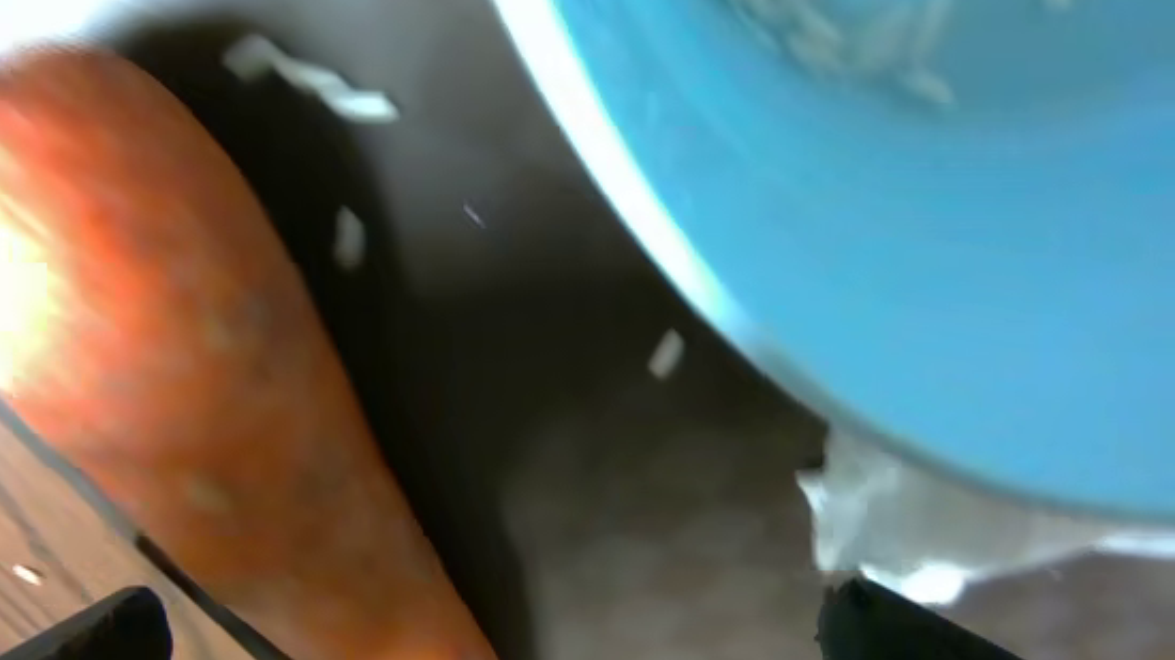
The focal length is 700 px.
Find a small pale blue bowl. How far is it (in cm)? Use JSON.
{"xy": [919, 203], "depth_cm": 6.4}
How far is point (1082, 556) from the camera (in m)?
0.124
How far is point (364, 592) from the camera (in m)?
0.086
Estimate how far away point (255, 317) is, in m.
0.064
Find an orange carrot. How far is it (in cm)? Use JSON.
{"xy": [171, 396], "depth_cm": 6.1}
